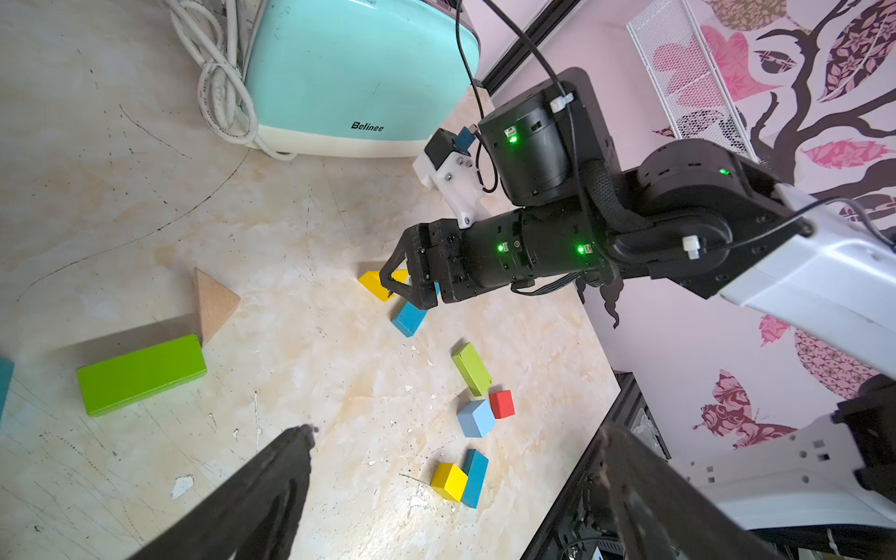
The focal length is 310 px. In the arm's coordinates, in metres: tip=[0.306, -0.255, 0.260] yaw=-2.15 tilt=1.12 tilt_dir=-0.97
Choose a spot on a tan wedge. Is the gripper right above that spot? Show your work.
Tan wedge: at (213, 302)
Spot straight below the gripper: (273, 453)
Offset right in the picture ≈ -0.076 m
Offset up in the picture ≈ 0.097 m
Picture right, in the arm's axes = (cos(yaw), sin(yaw)) = (cos(-2.15), sin(-2.15)) = (-0.547, -0.837)
Picture up, in the arm's axes = (-sin(yaw), cos(yaw)) = (0.837, -0.547)
Move = offset right × picture right + offset up × picture up = -0.076 × (-0.547, -0.837) + 0.097 × (0.837, -0.547) = (0.123, 0.011) m
Target = tip + move = (0.306, -0.255) + (0.123, 0.011) = (0.429, -0.244) m
Distance to move = √(0.123² + 0.011²) = 0.123 m
Lined up (within 0.02 m)? 0.123 ≥ 0.02, so no
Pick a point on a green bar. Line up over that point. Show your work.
Green bar: at (141, 374)
Spot straight below the gripper: (273, 453)
Offset right in the picture ≈ -0.099 m
Offset up in the picture ≈ 0.042 m
Picture right, in the arm's axes = (cos(yaw), sin(yaw)) = (cos(-2.15), sin(-2.15)) = (-0.547, -0.837)
Picture up, in the arm's axes = (-sin(yaw), cos(yaw)) = (0.837, -0.547)
Move = offset right × picture right + offset up × picture up = -0.099 × (-0.547, -0.837) + 0.042 × (0.837, -0.547) = (0.089, 0.060) m
Target = tip + move = (0.306, -0.255) + (0.089, 0.060) = (0.395, -0.195) m
Distance to move = √(0.089² + 0.060²) = 0.107 m
Lined up before moving (within 0.02 m)? 0.107 ≥ 0.02, so no
